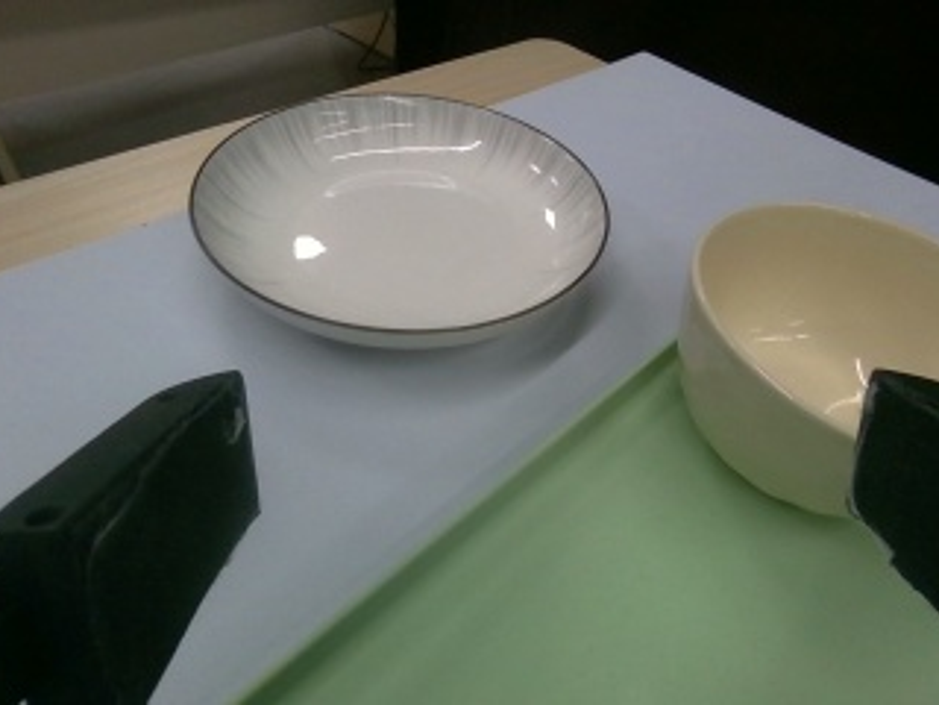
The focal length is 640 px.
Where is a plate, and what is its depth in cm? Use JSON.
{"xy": [400, 212], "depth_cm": 30.7}
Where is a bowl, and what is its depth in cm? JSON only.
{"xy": [878, 353], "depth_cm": 24.6}
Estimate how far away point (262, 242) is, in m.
0.277
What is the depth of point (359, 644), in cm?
17.0
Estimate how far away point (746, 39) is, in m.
0.769
